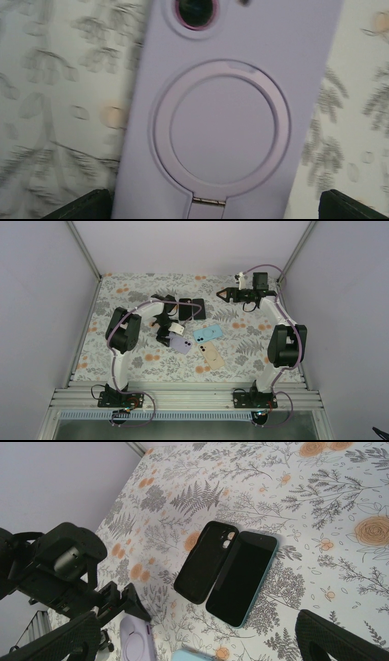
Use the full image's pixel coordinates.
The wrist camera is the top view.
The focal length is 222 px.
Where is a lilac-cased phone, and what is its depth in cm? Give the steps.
Location: (224, 128)
Edges: (131, 105), (304, 138)
Size in pixels = sqrt((304 - 131)**2 + (138 - 105)**2) = 176 px
Physical size ~ 7.3 cm
Distance = focal length * physical size / size in pixels = 222 * 7.3 / 176 = 9.2 cm
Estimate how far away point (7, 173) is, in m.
0.09
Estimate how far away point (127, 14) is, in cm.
8.8
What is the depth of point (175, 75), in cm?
8.4
